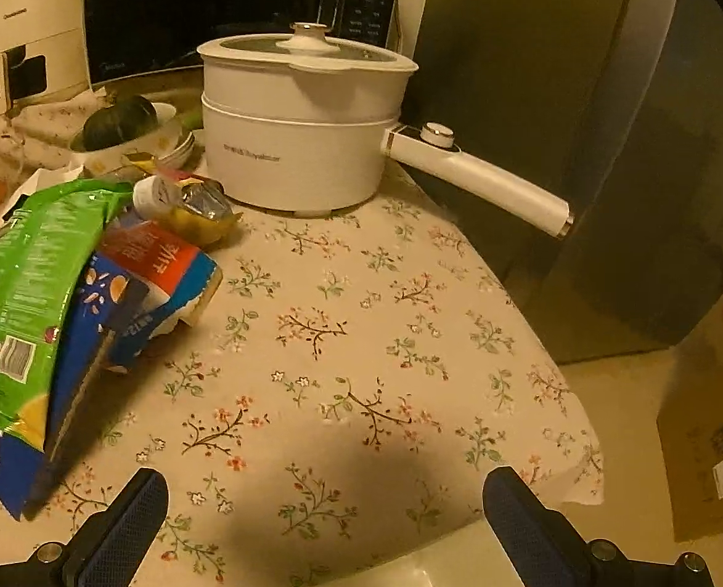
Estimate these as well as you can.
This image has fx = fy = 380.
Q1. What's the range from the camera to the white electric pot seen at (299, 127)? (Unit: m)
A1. About 0.326 m.

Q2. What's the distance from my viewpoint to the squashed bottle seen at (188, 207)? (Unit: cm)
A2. Somewhere near 31.5 cm.

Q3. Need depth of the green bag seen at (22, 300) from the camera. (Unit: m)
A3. Approximately 0.162 m.

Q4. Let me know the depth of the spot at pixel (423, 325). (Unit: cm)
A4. Estimated at 32.7 cm.

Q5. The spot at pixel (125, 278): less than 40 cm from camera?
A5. yes

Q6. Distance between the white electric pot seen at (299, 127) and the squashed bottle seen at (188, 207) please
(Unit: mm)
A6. It comes to 124 mm.

